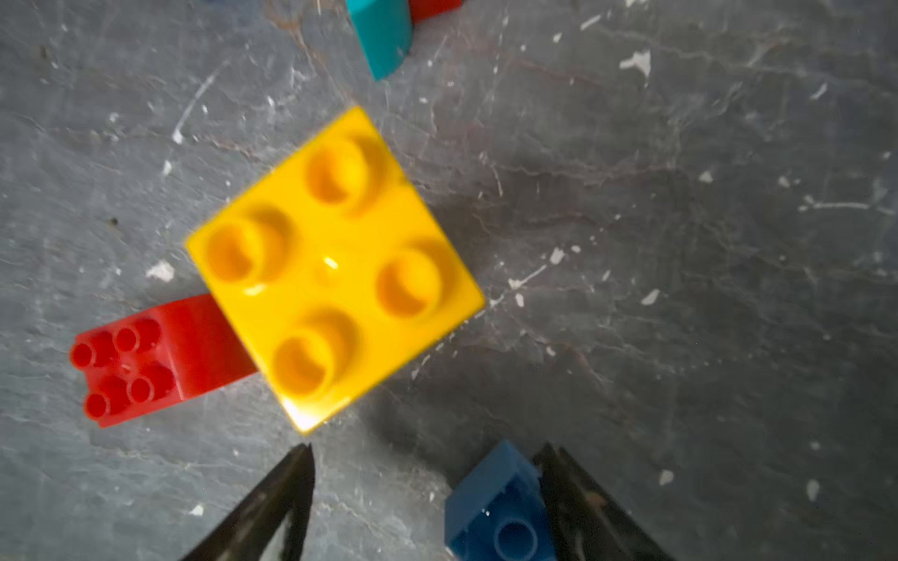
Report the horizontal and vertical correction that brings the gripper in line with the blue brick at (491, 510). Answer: 0.7 in to the right, 0.5 in down
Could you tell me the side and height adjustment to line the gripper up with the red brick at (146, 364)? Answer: 3.8 in to the left, 0.7 in up
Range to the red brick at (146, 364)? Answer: 4.2 in
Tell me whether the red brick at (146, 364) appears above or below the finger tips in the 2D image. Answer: above
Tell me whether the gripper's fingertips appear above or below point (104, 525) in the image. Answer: above
